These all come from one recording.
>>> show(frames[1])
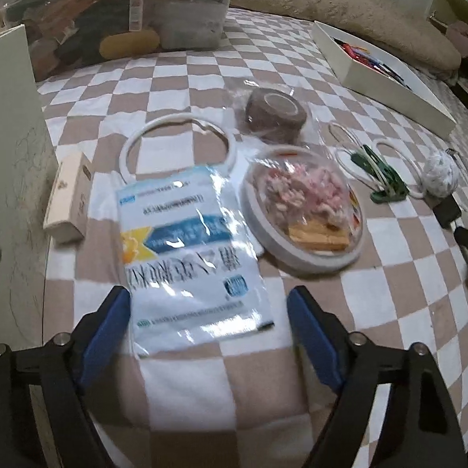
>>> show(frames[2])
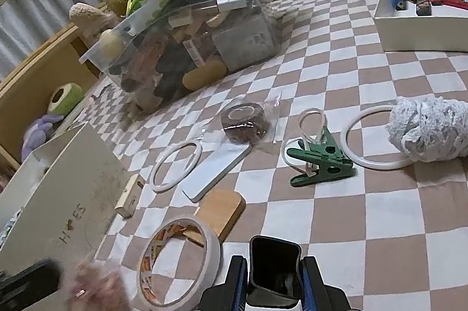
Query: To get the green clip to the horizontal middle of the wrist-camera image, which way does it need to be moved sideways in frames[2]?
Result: Left
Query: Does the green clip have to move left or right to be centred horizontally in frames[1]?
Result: Left
